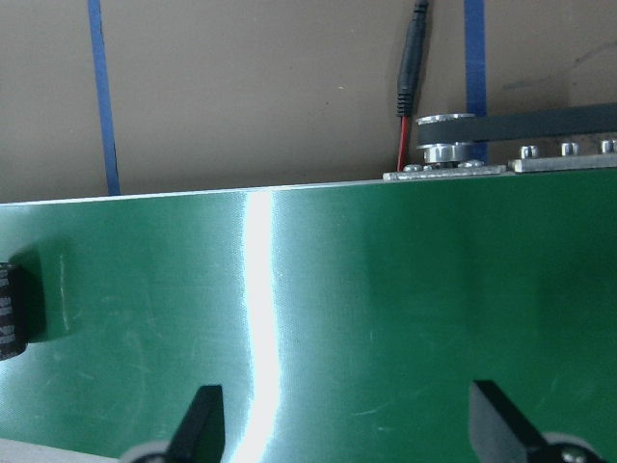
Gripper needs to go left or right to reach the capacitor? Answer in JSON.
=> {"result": "left"}
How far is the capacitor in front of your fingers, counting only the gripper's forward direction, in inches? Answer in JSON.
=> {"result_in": 3.7}
